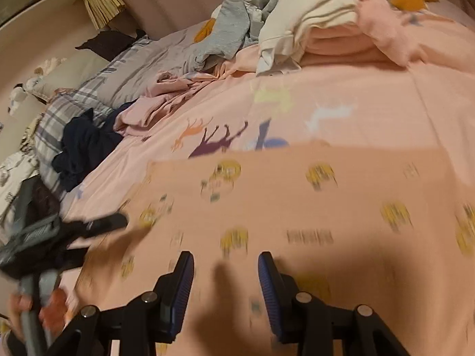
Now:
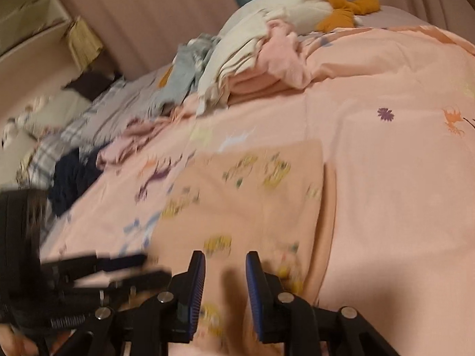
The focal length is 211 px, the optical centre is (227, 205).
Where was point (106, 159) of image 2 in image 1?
[128, 121]
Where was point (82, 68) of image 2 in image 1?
[100, 27]
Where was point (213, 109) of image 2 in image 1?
[281, 68]
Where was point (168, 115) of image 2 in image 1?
[211, 72]
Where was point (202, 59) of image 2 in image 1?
[261, 8]
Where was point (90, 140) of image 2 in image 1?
[108, 101]
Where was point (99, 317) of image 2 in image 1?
on the gripper
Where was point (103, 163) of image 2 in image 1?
[124, 126]
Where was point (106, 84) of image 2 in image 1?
[128, 43]
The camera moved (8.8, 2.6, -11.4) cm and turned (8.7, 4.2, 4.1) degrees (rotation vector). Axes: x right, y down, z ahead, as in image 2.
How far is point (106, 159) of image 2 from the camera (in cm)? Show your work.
In image 1: (128, 121)
Lens distortion: too large to triangulate
Estimated depth ≈ 53.9 cm
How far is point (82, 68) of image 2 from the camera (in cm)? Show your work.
In image 1: (100, 27)
Lens distortion: too large to triangulate
Estimated depth ≈ 109.3 cm
